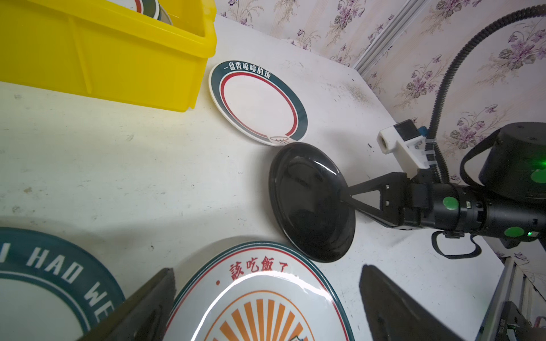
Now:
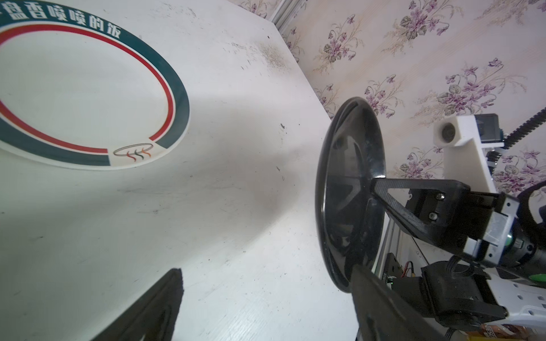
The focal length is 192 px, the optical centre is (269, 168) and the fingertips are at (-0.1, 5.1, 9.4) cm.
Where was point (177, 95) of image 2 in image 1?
[299, 113]
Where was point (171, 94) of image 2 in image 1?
[296, 112]
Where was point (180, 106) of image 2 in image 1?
[301, 120]
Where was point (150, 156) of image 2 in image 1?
[287, 142]
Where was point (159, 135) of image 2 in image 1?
[290, 134]
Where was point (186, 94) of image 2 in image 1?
[305, 113]
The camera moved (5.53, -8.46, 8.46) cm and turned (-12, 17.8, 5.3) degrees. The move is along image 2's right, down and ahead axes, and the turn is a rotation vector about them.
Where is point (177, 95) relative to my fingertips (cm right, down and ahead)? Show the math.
Same point in image 1: (299, 113)
Lens distortion: small
Without the rotation = (299, 113) rotated by (12, -17.8, -5.3) degrees = (231, 65)
Parallax in x = 231 - 177 = 54 px
Pixels from centre = 231 - 269 = -38 px
Depth = (focal length * move right - pixels from centre * move ahead) / parallax = (192 * 5.53 - (-38) * 8.46) / 54 = (1061.76 - (-321.48)) / 54 = 1383.24 / 54 = 25.6 cm
Right of the camera ~ -12.3 cm
Down from the camera ~ -9.1 cm
From the fingertips = (right, down, depth) - fingertips = (-12.3, -9.1, 25.6) - (-0.1, 5.1, 9.4) = (-12.2, -14.2, 16.2) cm
Would closing now pinch that exact spot? no
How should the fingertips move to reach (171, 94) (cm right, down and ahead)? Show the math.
Same point in image 1: (296, 112)
Lens distortion: small
Without the rotation = (296, 112) rotated by (12, -17.8, -5.3) degrees = (228, 64)
Parallax in x = 228 - 171 = 57 px
Pixels from centre = 228 - 269 = -41 px
Depth = (focal length * move right - pixels from centre * move ahead) / parallax = (192 * 5.53 - (-41) * 8.46) / 57 = (1061.76 - (-346.86)) / 57 = 1408.62 / 57 = 24.7 cm
Right of the camera ~ -12.6 cm
Down from the camera ~ -8.9 cm
From the fingertips = (right, down, depth) - fingertips = (-12.6, -8.9, 24.7) - (-0.1, 5.1, 9.4) = (-12.5, -14.0, 15.3) cm
Would closing now pinch that exact spot? no
